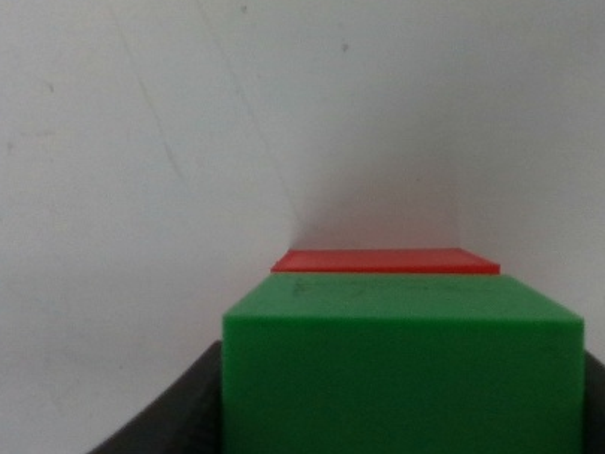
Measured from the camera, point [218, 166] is 18.6 centimeters away.
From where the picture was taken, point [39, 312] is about 18.8 centimeters away.
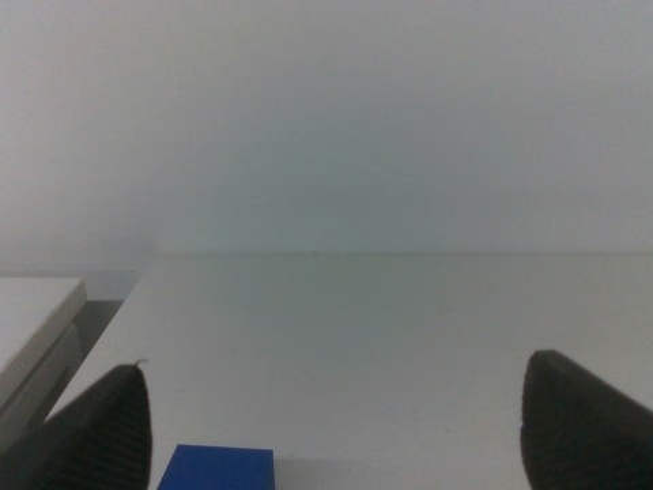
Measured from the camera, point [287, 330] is 52.4 centimeters away.
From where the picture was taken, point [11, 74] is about 59.4 centimeters away.
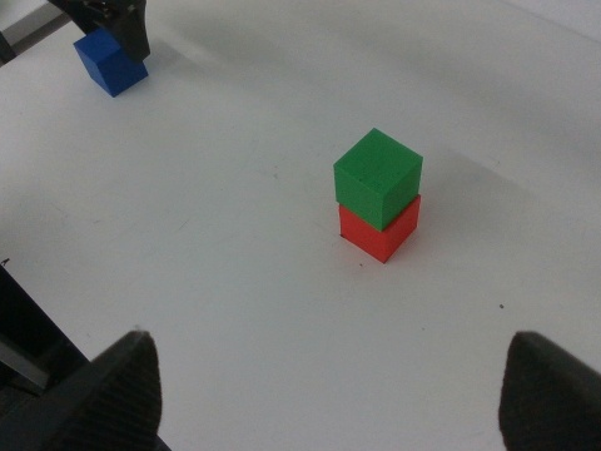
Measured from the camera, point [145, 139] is 60.1 centimeters away.
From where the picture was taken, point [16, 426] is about 8.0 centimeters away.
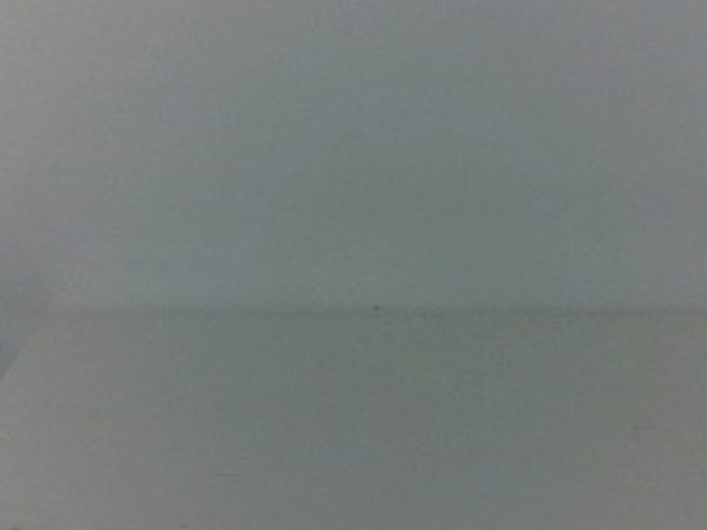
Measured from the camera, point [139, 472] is 52.6 centimeters away.
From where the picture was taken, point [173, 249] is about 65.7 centimeters away.
